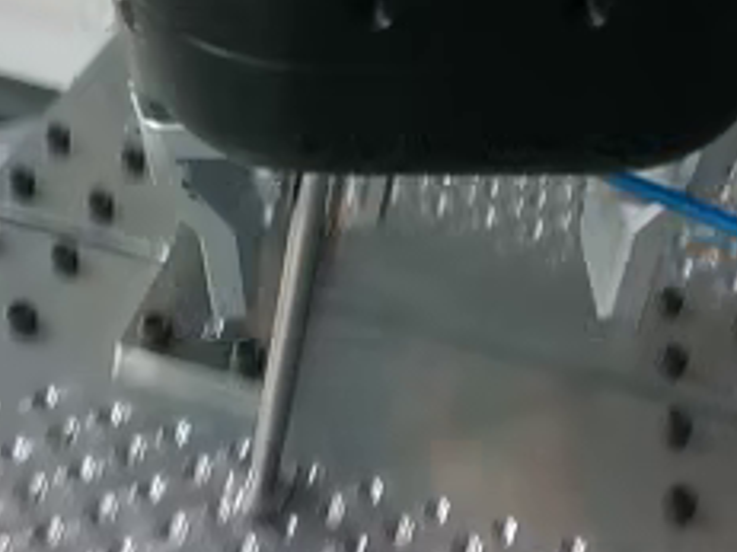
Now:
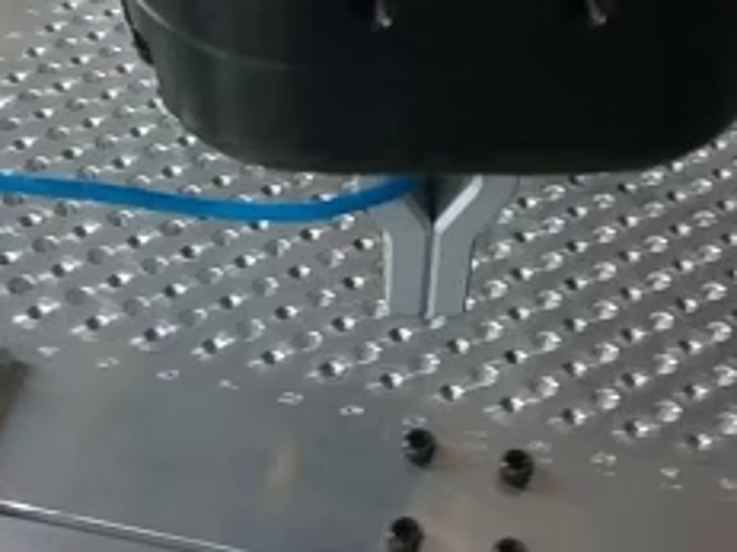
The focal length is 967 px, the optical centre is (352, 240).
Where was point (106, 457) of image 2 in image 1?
[421, 282]
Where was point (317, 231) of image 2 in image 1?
hidden
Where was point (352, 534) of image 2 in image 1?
[626, 352]
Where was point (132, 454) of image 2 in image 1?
[441, 282]
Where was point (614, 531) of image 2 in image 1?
out of view
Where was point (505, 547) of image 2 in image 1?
out of view
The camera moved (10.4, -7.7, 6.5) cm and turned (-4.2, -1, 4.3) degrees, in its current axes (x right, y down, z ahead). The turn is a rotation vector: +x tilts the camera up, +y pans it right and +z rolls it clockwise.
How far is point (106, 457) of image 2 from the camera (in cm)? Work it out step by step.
Match in image 1: (421, 282)
Lens distortion: small
With the camera's turn undone = (421, 282) rotated by (4.2, 1, -4.3) degrees = (438, 205)
Parallax in x = 438 - 106 = 332 px
Pixels from centre = 438 - 352 = 86 px
Depth = (focal length * move right - pixels from centre * move ahead) / parallax = (967 * 10.4 - 86 * 6.5) / 332 = (10056.8 - 559) / 332 = 9497.8 / 332 = 28.6 cm
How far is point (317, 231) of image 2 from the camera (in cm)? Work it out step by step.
Match in image 1: hidden, so can't triangulate
Depth by eye ~ 36.5 cm
